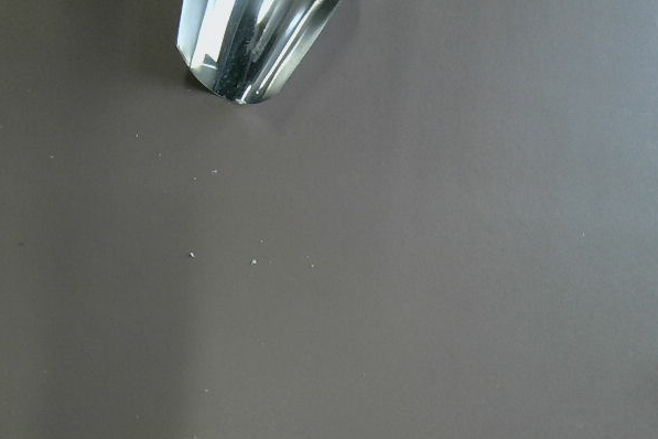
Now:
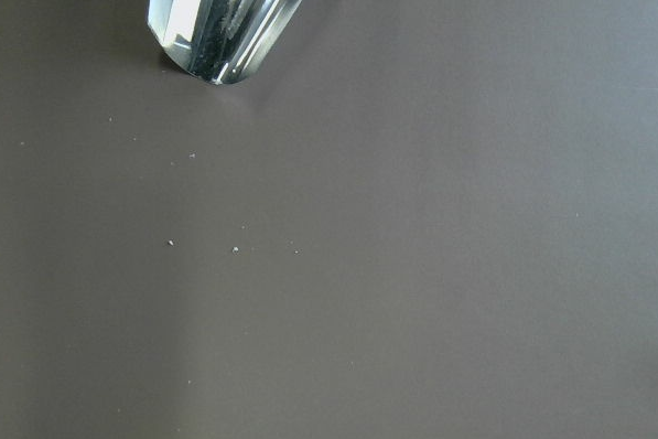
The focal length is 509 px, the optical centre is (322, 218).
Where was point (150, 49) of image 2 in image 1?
[177, 69]
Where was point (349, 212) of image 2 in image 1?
[364, 228]
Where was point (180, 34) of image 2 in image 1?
[208, 54]
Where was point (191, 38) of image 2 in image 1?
[217, 58]
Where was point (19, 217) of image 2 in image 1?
[46, 228]
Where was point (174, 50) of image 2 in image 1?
[200, 70]
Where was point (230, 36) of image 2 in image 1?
[255, 59]
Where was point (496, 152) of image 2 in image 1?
[506, 173]
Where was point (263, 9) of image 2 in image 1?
[287, 34]
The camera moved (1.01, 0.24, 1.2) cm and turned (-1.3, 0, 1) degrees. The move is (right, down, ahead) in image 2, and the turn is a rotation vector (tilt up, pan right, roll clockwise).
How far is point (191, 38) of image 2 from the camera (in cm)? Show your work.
In image 1: (217, 58)
Lens distortion: small
Corrected for the turn = (217, 58) rotated by (1.3, 0, -1) degrees = (213, 47)
Disparity in x = 213 - 191 = 22 px
Pixels from centre = 213 - 322 = -109 px
Depth = (focal length * move right - pixels from centre * move ahead) / disparity = (509 * 1.01 - (-109) * 1.2) / 22 = (514.09 - (-130.8)) / 22 = 644.89 / 22 = 29.3 cm
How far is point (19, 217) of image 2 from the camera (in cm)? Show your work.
In image 1: (46, 228)
Lens distortion: small
Corrected for the turn = (46, 228) rotated by (1.3, 0, -1) degrees = (46, 221)
Disparity in x = 46 - 19 = 27 px
Pixels from centre = 46 - 322 = -276 px
Depth = (focal length * move right - pixels from centre * move ahead) / disparity = (509 * 1.01 - (-276) * 1.2) / 27 = (514.09 - (-331.2)) / 27 = 845.29 / 27 = 31.3 cm
